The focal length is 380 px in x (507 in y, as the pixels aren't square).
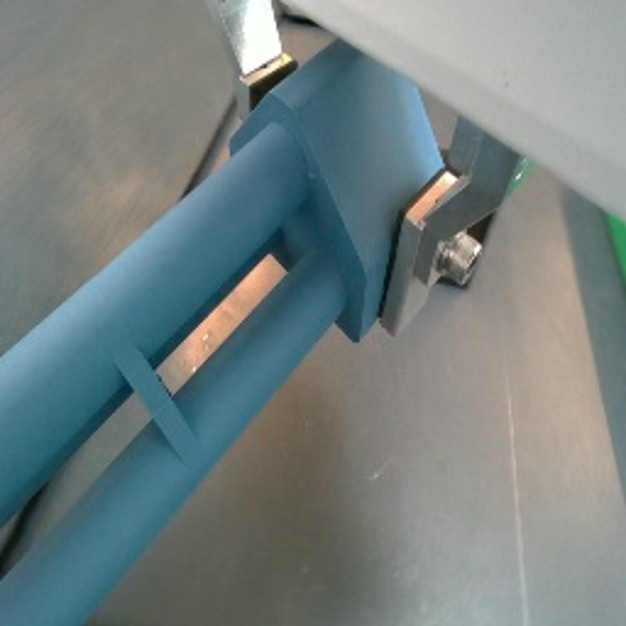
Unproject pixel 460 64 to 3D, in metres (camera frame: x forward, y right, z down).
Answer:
(0.064, 0.026, -0.032)

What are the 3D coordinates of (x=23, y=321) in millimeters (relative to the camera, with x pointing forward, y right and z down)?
(209, -156, 3)

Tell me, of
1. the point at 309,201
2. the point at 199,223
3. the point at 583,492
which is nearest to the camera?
the point at 199,223

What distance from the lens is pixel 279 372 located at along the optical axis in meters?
0.12

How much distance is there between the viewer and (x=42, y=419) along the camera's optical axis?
0.273 ft

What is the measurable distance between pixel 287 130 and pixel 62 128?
0.21 meters

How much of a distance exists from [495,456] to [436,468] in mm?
35

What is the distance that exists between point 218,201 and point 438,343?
0.19m

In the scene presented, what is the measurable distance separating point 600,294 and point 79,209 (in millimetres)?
363

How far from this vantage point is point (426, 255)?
0.11m

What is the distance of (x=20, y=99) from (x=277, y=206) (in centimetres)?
22.2

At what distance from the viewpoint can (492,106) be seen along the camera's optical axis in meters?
0.06

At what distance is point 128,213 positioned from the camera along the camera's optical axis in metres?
0.27

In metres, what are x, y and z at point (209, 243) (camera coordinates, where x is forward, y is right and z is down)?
(0.101, -0.025, -0.014)

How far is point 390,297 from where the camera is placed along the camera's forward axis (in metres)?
0.13

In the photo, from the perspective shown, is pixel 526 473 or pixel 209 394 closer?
pixel 209 394

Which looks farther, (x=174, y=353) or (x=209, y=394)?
(x=174, y=353)

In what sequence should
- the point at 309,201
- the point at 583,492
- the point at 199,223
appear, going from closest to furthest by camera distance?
1. the point at 199,223
2. the point at 309,201
3. the point at 583,492

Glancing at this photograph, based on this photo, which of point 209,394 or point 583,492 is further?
point 583,492

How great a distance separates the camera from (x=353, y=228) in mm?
115

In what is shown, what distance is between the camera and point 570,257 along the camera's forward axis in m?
0.29

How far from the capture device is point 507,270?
0.28 metres

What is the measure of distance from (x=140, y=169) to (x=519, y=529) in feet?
0.98
